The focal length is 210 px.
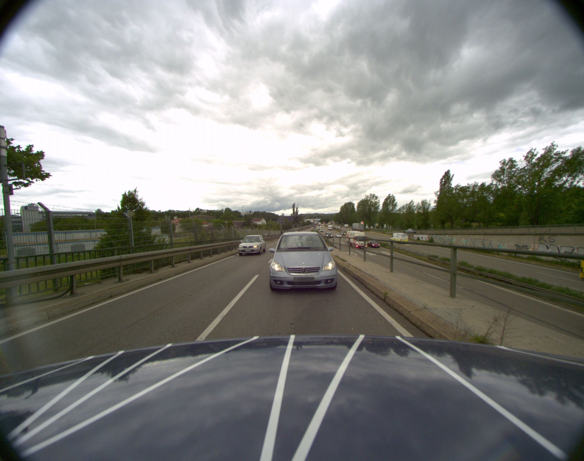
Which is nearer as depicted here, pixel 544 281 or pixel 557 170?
pixel 544 281

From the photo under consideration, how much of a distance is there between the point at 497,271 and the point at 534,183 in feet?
137

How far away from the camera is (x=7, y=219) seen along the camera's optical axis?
429cm

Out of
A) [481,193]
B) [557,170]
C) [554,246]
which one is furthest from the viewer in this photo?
[481,193]

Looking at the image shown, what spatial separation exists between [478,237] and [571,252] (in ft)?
44.8

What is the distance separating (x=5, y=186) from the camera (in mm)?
4046

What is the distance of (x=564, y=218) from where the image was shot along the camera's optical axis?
34.4m

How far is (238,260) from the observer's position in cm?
1260

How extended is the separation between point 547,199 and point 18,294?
63.2 meters

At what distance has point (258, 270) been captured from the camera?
9.27 meters

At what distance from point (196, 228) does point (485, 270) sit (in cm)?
2797

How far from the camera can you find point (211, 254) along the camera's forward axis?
12.8m

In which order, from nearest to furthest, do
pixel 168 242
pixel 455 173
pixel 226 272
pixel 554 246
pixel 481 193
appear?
1. pixel 226 272
2. pixel 168 242
3. pixel 554 246
4. pixel 481 193
5. pixel 455 173

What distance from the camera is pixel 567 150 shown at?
37.6m

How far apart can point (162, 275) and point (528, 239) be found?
45920mm

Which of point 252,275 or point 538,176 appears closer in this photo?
point 252,275

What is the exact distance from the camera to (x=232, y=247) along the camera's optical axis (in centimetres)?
1679

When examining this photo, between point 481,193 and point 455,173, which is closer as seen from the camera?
point 481,193

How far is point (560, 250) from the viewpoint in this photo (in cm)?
2668

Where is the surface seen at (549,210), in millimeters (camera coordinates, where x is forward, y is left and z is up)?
(41204, -51586, 4423)

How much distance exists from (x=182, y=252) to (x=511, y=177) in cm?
6309

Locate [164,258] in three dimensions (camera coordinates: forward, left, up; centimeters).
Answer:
(825, 517, -102)

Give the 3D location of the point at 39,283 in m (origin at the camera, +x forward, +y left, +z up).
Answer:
(4.19, 5.19, -1.04)
